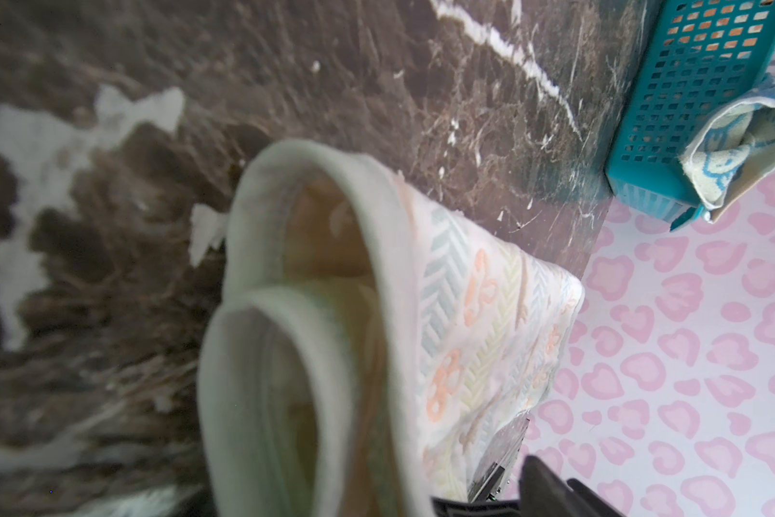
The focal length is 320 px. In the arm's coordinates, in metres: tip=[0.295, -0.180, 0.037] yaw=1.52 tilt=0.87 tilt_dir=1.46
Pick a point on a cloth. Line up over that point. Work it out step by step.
Cloth: pixel (739, 145)
Spot straight below the gripper: (311, 415)
Error right in the image ≈ 0.428 m
Error up in the image ≈ 0.050 m
Image right, in the arm's axes = (cos(yaw), sin(yaw)) = (cos(1.52), sin(1.52)) = (0.051, 0.999)
Image up, in the arm's axes = (-sin(yaw), cos(yaw)) = (-0.999, 0.051)
Move = error right · image right + error up · image up = 0.428 · (0.051, 0.999) + 0.050 · (-0.999, 0.051) = (-0.028, 0.430) m
New position = tip + move = (0.295, -0.180) + (-0.028, 0.430) = (0.267, 0.250) m
Length of the move = √((-0.028)² + 0.430²) = 0.431 m
Already lined up (within 0.02 m)? 0.431 ≥ 0.02, so no
